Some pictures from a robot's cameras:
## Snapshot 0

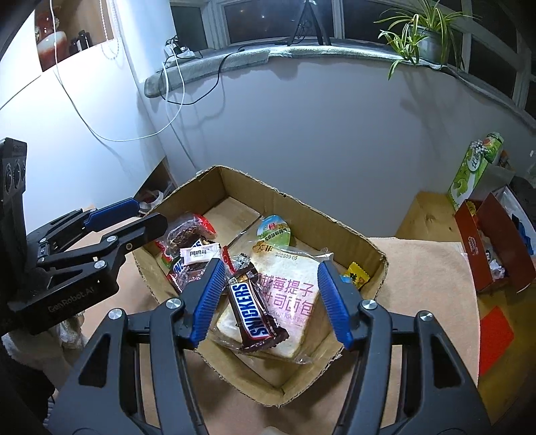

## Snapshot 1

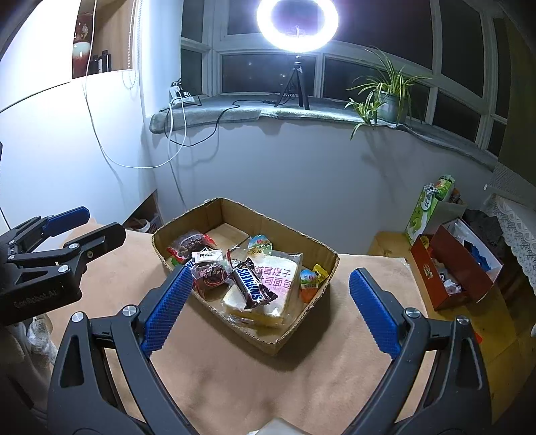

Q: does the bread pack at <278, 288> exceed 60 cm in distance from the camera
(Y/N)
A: N
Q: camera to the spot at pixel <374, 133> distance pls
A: 58.7 cm
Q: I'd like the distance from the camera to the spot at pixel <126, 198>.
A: 62.3 cm
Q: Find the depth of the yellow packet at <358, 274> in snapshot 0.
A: 20.0 cm
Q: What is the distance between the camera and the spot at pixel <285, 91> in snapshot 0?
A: 48.0 cm
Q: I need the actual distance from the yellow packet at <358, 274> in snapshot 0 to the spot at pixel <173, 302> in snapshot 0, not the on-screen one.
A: 18.7 cm
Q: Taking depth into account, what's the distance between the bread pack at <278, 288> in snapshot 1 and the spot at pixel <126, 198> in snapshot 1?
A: 66.4 cm
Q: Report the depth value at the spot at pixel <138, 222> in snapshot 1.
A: 79.7 cm
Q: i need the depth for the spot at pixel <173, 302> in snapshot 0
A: 7.3 cm
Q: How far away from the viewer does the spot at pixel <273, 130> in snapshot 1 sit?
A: 63.2 cm
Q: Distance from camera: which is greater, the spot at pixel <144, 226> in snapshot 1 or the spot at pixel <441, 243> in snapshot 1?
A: the spot at pixel <144, 226> in snapshot 1
